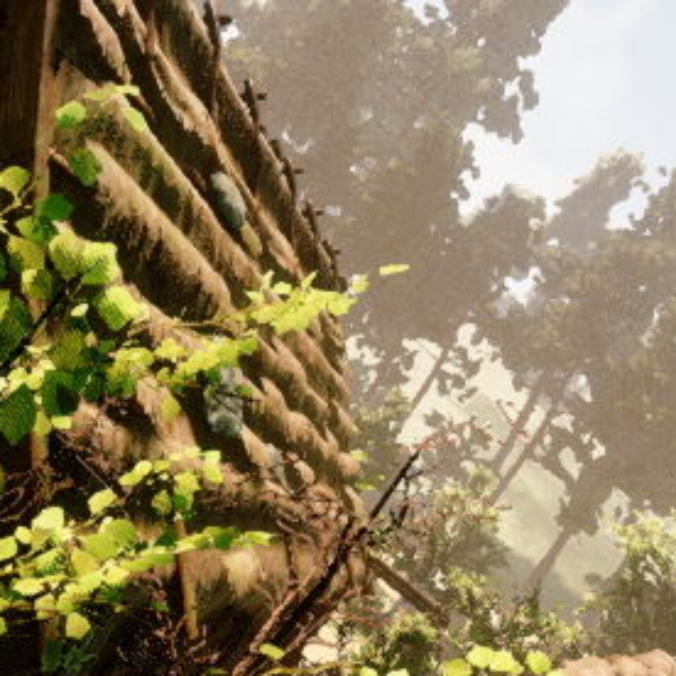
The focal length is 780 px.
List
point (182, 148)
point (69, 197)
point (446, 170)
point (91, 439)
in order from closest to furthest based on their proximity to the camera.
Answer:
point (91, 439), point (69, 197), point (182, 148), point (446, 170)

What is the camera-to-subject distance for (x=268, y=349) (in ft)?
32.5

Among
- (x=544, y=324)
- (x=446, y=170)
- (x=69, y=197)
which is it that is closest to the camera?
(x=69, y=197)

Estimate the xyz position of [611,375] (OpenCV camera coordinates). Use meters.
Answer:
(22.34, 2.72, 65.77)

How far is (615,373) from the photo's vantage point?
64735 millimetres

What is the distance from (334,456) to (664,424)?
5577 cm

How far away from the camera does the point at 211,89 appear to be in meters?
8.94

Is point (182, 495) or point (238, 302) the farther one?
point (238, 302)

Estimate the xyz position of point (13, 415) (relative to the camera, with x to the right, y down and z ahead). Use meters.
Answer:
(-0.87, 0.20, 2.11)

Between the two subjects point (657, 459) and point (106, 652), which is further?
point (657, 459)

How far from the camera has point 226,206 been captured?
8.55 m

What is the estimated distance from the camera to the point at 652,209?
246 ft

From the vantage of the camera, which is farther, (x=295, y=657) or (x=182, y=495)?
(x=295, y=657)

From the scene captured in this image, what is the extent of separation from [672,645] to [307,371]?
30.1 metres

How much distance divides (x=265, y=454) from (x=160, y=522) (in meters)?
2.62

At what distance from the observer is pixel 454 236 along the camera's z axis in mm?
68543

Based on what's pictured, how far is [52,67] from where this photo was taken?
208 inches

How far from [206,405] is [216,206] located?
7.78ft

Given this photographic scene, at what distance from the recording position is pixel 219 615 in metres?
9.87

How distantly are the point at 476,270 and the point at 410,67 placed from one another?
22.5 m

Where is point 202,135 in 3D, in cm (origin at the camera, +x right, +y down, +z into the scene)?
(-145, -219, 815)

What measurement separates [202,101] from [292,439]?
461cm

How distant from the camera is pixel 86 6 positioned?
18.1ft
